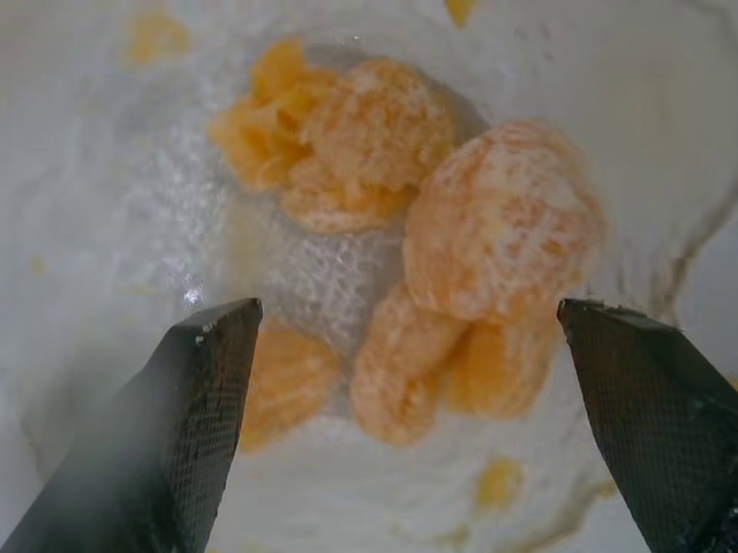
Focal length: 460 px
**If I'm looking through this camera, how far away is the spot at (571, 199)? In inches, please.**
about 4.2 inches

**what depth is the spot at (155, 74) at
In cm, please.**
about 14.7 centimeters

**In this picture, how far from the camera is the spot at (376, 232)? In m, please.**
about 0.151 meters

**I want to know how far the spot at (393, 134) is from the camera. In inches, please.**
about 5.4 inches

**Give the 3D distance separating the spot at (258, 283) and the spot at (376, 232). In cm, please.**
about 4.6 centimeters

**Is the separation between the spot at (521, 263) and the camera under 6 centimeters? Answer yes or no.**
no

